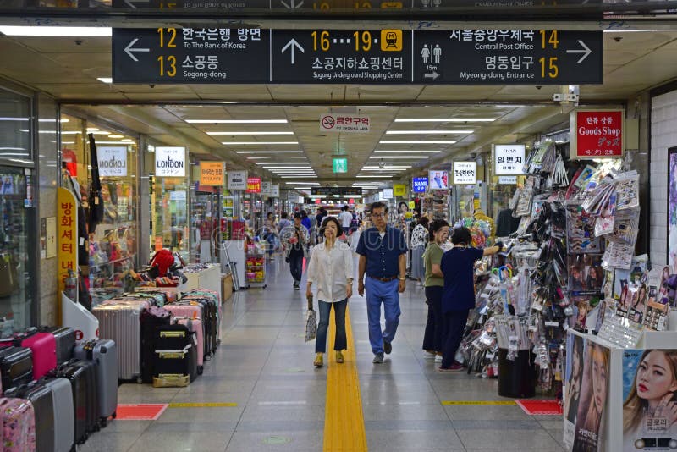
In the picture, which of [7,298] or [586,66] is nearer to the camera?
[586,66]

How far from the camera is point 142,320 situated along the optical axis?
269 inches

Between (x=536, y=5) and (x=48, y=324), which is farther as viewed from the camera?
(x=48, y=324)

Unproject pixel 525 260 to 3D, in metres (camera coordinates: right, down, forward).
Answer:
(1.79, 0.33, 6.45)

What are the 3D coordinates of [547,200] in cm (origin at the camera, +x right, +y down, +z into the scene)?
(199, -24, 639)

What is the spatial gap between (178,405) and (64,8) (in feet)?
11.3

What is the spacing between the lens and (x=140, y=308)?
6.87 meters

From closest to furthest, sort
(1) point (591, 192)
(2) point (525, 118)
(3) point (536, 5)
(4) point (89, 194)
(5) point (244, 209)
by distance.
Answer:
(3) point (536, 5) → (1) point (591, 192) → (4) point (89, 194) → (2) point (525, 118) → (5) point (244, 209)

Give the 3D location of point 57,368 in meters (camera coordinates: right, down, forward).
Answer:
(-2.09, 1.06, 5.01)

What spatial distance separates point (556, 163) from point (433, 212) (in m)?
12.9

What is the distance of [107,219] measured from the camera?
406 inches

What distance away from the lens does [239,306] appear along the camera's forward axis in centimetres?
1229

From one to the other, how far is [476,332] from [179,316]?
3.27 m

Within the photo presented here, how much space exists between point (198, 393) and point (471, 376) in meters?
2.82

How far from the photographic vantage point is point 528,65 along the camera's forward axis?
4.91 metres

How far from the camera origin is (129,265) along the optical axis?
11211mm

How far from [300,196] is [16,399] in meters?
58.0

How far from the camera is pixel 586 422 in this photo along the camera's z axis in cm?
423

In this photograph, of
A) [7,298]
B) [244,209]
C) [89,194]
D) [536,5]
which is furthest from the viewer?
[244,209]

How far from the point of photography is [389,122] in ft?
38.9

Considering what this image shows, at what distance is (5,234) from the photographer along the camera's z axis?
686 centimetres

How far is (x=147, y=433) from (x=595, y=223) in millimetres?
4179

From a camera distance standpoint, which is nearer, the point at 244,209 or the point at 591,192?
the point at 591,192
